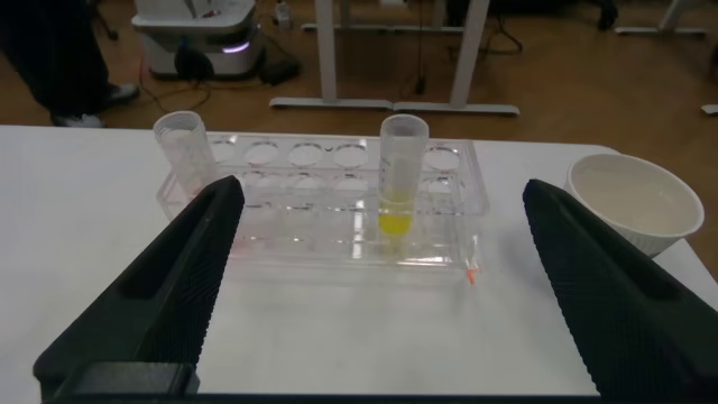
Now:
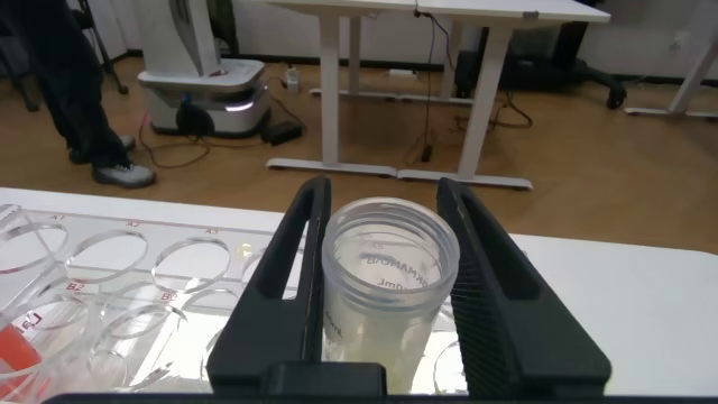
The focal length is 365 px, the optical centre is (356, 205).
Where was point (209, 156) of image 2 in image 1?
[211, 100]
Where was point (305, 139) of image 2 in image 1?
[303, 77]
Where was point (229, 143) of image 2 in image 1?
[230, 85]
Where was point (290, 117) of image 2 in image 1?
[284, 55]
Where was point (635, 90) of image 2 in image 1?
[627, 8]
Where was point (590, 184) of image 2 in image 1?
[574, 107]
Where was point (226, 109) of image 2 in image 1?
[223, 51]
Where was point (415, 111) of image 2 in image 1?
[408, 42]
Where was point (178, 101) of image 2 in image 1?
[175, 46]
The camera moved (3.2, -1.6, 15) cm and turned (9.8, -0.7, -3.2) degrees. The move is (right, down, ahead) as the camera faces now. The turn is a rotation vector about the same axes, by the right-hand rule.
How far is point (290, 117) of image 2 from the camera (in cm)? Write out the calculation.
Match in image 1: (284, 55)
Lens distortion: small
Corrected for the turn = (284, 55) rotated by (-9.8, 0.7, 3.2) degrees = (299, 121)
Shift in x = 299 - 290 = 9 px, too small to triangulate
Depth by eye ~ 213.5 cm
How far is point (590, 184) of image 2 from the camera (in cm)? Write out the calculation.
Match in image 1: (574, 107)
Lens distortion: small
Corrected for the turn = (574, 107) rotated by (-9.8, 0.7, 3.2) degrees = (577, 183)
Shift in x = 577 - 590 = -13 px
Pixels from centre = 577 - 356 = 221 px
Depth = (focal length * move right - pixels from centre * move ahead) / shift = (365 * 3.2 - 221 * 15) / (-13) = (1168 - 3315) / (-13) = -2147 / (-13) = 165.2 cm
